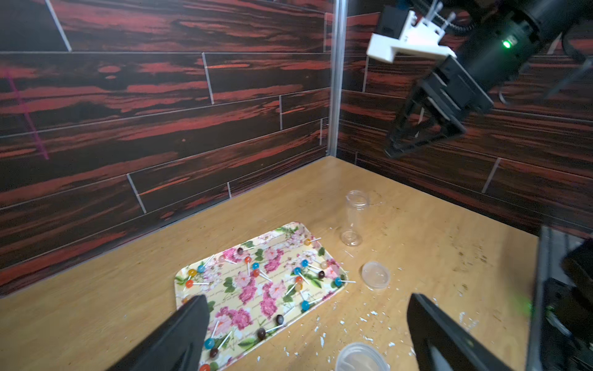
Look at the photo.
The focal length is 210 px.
> How far are the pincers' tips from the jar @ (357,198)? No need to be exact.
roughly 39 cm
> distance left right from fingers to the flowered tray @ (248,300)? No need to be exact.
10 cm left
> In the direction the gripper is pointing, how far off is the lid @ (375,273)? No need to be exact.
roughly 25 cm
> Please say if the lid @ (375,273) is on the left or right of the tool.
right
